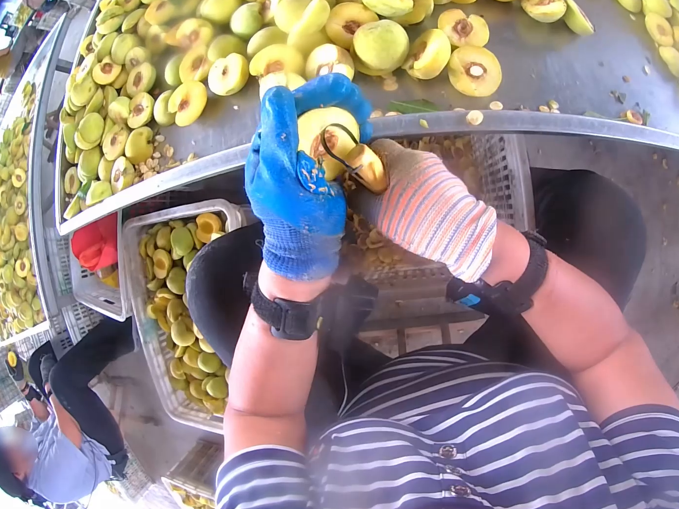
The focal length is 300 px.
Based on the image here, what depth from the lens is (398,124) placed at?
0.261 m

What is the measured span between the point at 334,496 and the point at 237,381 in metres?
0.142

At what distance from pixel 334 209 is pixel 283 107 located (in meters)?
0.085

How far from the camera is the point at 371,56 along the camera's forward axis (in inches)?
10.33

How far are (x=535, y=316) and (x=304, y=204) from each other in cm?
20.4

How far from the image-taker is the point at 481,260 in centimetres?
19.6

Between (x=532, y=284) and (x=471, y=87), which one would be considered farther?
(x=471, y=87)

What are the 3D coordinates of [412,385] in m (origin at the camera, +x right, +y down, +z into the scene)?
(0.076, 0.141, 0.294)

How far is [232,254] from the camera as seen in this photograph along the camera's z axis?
0.295 meters

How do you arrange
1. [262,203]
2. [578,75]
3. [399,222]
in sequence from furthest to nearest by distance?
[578,75] > [399,222] > [262,203]

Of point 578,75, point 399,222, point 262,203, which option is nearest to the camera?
point 262,203

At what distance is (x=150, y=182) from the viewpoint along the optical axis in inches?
13.03

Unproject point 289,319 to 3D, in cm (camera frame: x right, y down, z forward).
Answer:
(-4.0, 5.0, 23.3)

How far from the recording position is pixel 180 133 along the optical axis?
37.4cm

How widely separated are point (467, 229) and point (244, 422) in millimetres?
256

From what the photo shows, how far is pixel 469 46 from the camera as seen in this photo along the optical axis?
0.246 m

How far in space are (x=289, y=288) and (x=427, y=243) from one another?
11.0 cm

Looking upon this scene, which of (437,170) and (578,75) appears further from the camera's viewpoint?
(578,75)

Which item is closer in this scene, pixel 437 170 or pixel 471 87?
pixel 437 170

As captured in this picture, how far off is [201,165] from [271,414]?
0.274m

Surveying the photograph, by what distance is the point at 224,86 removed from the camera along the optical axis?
313 mm

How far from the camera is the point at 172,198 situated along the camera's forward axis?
771 millimetres

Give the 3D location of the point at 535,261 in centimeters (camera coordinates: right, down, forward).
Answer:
(14.7, 0.4, 19.4)
